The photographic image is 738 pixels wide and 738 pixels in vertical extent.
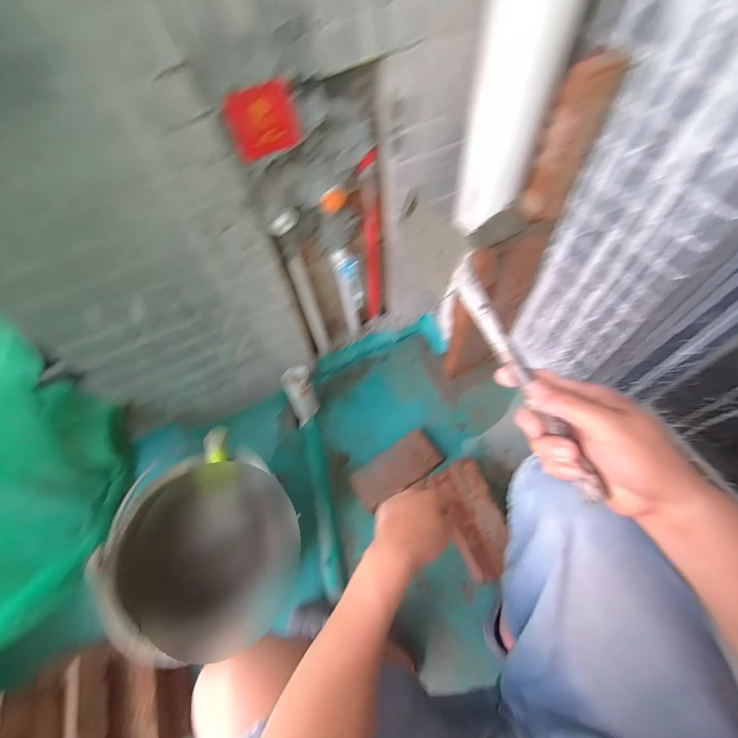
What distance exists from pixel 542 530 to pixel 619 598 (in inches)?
3.42

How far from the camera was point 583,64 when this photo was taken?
441 millimetres

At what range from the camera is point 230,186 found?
0.50m

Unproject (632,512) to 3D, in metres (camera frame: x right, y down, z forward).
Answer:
(0.203, 0.111, 0.270)

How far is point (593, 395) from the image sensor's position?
11.22 inches

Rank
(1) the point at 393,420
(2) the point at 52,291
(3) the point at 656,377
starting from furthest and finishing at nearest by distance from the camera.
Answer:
1. (1) the point at 393,420
2. (3) the point at 656,377
3. (2) the point at 52,291

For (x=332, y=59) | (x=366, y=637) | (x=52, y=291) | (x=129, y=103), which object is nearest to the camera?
(x=366, y=637)

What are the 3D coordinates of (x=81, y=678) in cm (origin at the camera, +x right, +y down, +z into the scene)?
(-49.9, 53.7, 60.7)

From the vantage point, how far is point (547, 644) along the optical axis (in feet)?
1.28

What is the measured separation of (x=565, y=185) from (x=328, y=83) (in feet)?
1.29

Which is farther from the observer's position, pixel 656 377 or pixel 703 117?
pixel 656 377

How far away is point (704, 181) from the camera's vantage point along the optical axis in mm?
428

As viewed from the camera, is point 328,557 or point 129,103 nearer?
point 129,103

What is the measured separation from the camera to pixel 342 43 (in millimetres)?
438

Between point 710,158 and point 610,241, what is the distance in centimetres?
16.2

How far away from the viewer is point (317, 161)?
552mm

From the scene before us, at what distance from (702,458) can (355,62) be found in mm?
899

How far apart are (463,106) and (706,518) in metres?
0.58

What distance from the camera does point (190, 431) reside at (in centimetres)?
95.1

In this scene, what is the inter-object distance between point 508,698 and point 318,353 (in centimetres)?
73.8

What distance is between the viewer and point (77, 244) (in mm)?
482

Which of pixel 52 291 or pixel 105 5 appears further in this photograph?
pixel 52 291

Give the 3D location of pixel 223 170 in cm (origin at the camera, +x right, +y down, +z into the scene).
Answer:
(-20.2, -27.5, 48.6)
